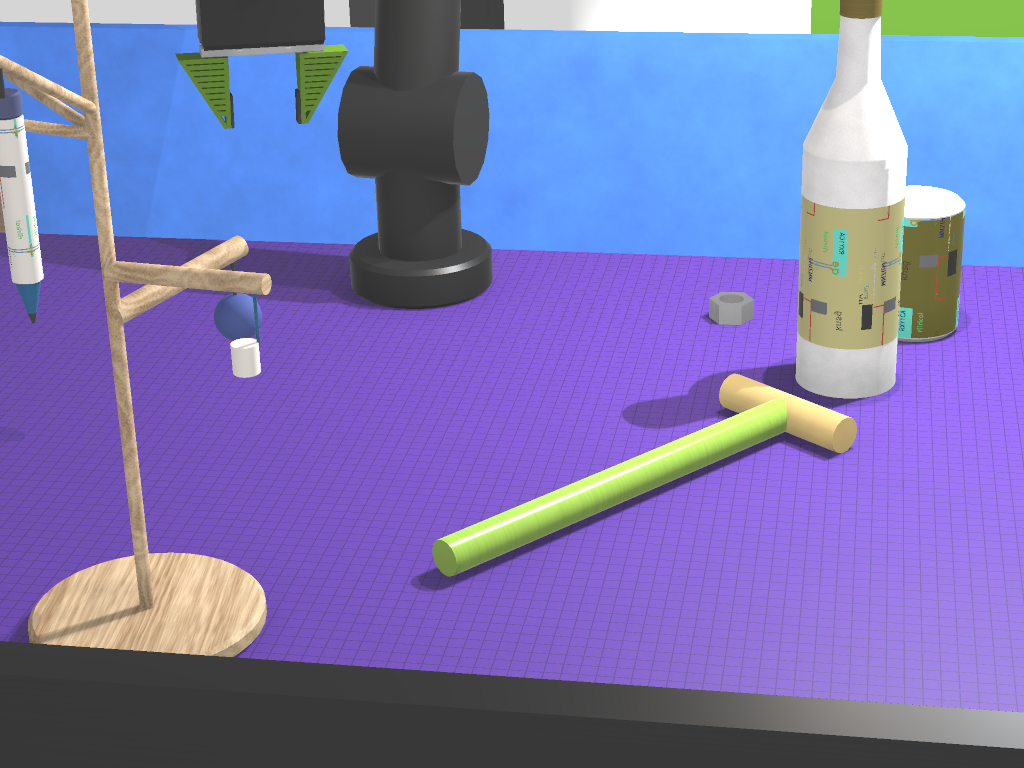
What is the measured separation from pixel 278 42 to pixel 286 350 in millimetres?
326

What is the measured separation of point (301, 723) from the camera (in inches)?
25.23

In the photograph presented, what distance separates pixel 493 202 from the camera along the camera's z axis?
2.057 metres

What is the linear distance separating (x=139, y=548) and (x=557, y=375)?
461 mm

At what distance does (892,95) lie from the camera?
194.3cm

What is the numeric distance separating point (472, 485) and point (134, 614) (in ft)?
0.916

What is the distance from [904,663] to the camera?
3.870 feet

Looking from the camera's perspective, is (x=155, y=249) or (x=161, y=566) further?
(x=155, y=249)

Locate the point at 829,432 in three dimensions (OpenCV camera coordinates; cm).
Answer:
(22.4, 3.4, 142.9)

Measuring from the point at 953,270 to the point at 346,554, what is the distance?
0.577 m

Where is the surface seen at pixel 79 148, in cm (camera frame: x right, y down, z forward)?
(-45.1, -24.6, 211.2)

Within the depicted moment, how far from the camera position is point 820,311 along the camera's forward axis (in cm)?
150.9

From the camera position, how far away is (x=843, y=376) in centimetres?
152.1

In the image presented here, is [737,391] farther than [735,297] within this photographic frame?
No

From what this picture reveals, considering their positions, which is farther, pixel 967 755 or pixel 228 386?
pixel 228 386

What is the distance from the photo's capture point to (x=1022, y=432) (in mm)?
1464

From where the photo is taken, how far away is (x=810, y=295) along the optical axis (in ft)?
4.962
